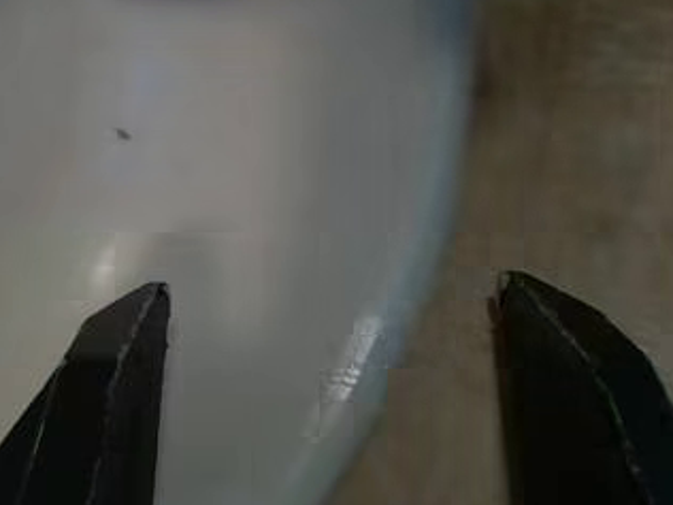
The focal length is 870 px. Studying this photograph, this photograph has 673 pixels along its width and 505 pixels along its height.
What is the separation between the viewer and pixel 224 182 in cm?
11.4

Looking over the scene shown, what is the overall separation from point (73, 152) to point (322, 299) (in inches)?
1.59

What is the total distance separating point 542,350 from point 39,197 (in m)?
0.068

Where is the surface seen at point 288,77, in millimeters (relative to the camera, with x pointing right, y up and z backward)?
(-7, 24, -118)

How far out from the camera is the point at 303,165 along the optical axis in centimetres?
11.3

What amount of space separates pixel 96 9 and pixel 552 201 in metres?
0.069

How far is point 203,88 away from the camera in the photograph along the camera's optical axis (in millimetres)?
119

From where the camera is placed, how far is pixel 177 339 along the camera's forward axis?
0.111 m

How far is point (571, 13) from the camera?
0.411ft

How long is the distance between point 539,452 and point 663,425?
0.019 m

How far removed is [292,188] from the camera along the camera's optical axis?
0.367 ft

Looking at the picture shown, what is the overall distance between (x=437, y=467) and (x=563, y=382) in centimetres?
1.9

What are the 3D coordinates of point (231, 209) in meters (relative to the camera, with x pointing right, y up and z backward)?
(-0.014, 0.006, -0.113)

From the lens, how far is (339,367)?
0.356 feet

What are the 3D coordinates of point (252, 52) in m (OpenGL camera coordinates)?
(-0.012, 0.028, -0.120)

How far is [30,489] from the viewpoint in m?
0.073

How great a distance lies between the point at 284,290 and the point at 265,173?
0.016 metres

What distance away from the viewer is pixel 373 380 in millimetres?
108
